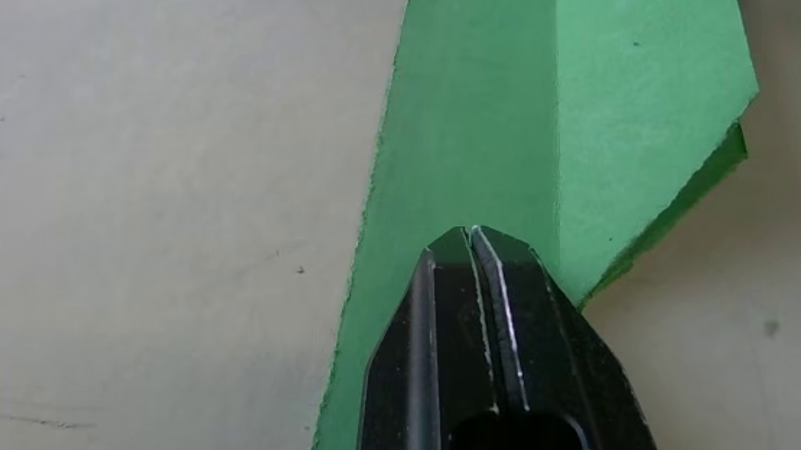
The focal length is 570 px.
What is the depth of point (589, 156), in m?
0.11
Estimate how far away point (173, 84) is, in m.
0.14
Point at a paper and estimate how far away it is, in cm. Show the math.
Position in the image: (575, 82)
Edge pixels: (373, 176), (659, 238)
Size in the image = √((659 - 373)² + (238 - 176)²) = 293 px
Real size ≈ 5.6 cm
Distance = focal length × real size / size in the image = 570 × 5.6 / 293 = 10.9 cm
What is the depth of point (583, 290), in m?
0.10
